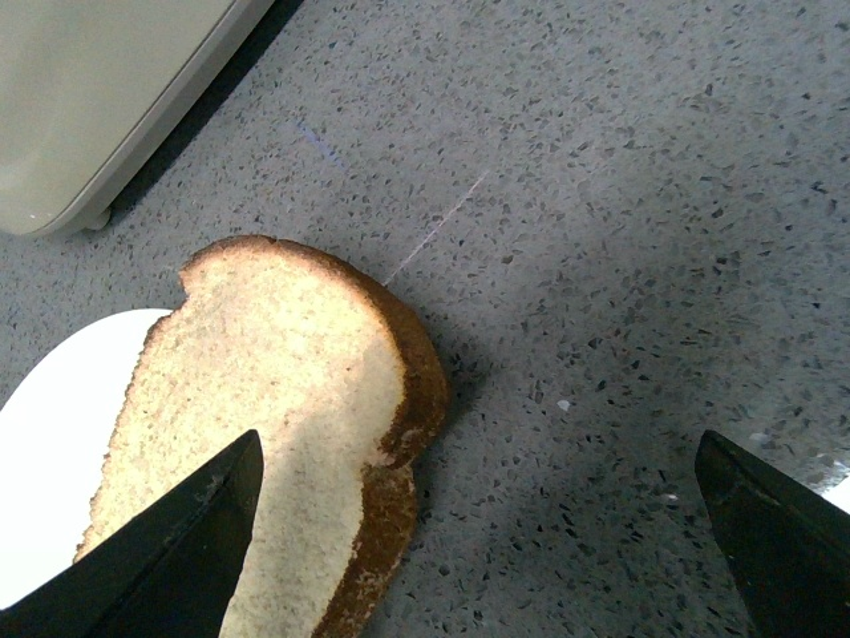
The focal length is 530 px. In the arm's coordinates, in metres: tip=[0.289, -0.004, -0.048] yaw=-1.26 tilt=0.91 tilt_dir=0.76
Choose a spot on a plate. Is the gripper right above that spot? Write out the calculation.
Plate: at (53, 453)
Spot straight below the gripper: (531, 452)
Offset right in the image ≈ -0.194 m
Offset up in the image ≈ -0.002 m
Image right, in the arm's axes = (cos(yaw), sin(yaw)) = (cos(-1.26), sin(-1.26)) = (0.306, -0.952)
Image up, in the arm's axes = (-sin(yaw), cos(yaw)) = (0.952, 0.306)
Move = offset right × image right + offset up × image up = -0.194 × (0.306, -0.952) + (-0.002) × (0.952, 0.306) = (-0.061, 0.184) m
Goal = tip + move = (0.289, -0.004) + (-0.061, 0.184) = (0.228, 0.180) m
Length of the move = √((-0.061)² + 0.184²) = 0.194 m
Lined up (within 0.02 m)? 0.194 ≥ 0.02, so no
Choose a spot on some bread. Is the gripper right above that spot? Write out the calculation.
Bread: at (267, 400)
Spot straight below the gripper: (531, 452)
Offset right in the image ≈ -0.055 m
Offset up in the image ≈ 0.010 m
Image right, in the arm's axes = (cos(yaw), sin(yaw)) = (cos(-1.26), sin(-1.26)) = (0.306, -0.952)
Image up, in the arm's axes = (-sin(yaw), cos(yaw)) = (0.952, 0.306)
Move = offset right × image right + offset up × image up = -0.055 × (0.306, -0.952) + 0.010 × (0.952, 0.306) = (-0.007, 0.055) m
Goal = tip + move = (0.289, -0.004) + (-0.007, 0.055) = (0.282, 0.051) m
Length of the move = √((-0.007)² + 0.055²) = 0.055 m
Lined up (within 0.02 m)? 0.055 ≥ 0.02, so no
